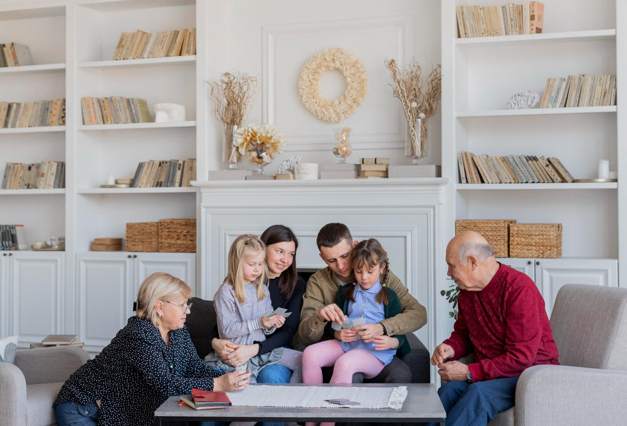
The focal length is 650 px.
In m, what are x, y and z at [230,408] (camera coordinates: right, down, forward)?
(-0.27, 0.65, 2.16)

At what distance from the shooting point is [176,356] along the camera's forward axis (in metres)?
2.54

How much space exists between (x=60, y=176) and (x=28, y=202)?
21.8 inches

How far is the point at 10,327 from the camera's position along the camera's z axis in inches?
204

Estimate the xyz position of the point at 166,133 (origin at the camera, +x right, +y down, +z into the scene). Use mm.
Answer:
(-1171, -637, 5195)

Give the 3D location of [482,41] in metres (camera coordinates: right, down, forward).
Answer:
(1.10, -1.12, 4.25)

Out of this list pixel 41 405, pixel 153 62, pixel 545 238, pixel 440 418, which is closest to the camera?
pixel 440 418

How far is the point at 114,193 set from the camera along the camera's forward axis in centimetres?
518

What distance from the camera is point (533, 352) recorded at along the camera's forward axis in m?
2.47

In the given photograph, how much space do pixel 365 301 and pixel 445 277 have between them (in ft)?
4.55

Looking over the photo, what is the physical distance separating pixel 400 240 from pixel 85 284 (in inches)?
97.6

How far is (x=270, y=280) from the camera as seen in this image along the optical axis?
3.15 meters

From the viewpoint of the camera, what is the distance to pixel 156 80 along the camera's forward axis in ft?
17.1

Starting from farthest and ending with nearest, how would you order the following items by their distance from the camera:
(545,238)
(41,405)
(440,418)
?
(545,238) > (41,405) > (440,418)

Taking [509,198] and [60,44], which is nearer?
[509,198]

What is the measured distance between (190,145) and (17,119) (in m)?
1.45

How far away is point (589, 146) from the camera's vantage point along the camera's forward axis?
14.3 feet

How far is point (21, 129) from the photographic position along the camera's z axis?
5.16 metres

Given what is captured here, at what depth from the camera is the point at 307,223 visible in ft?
14.4

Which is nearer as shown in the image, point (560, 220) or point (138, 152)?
point (560, 220)

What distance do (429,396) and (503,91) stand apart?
2.86m

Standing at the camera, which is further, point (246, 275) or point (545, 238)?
point (545, 238)

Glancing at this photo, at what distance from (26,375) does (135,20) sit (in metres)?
3.23
